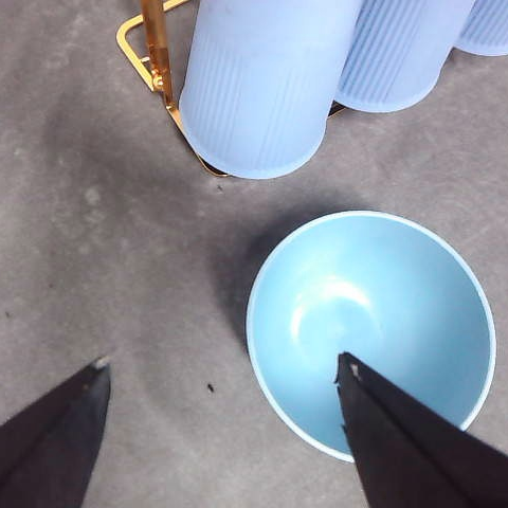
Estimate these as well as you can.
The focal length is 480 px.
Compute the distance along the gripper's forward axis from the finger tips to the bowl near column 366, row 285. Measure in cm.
About 15.4 cm
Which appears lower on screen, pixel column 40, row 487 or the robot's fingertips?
Pixel column 40, row 487
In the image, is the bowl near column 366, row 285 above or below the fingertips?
Above
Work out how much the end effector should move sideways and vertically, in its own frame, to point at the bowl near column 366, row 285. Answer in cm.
8.3 cm right, 4.5 cm down
